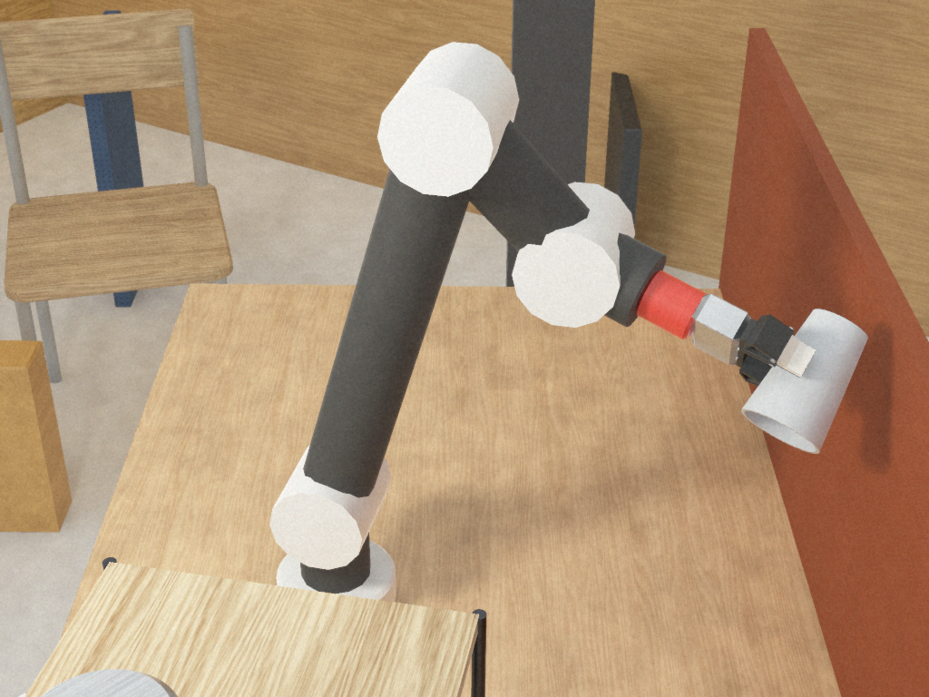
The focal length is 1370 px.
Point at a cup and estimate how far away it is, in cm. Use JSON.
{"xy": [811, 390], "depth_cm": 109.6}
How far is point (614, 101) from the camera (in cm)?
341.9
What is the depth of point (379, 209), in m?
1.130
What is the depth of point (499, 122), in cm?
105.7
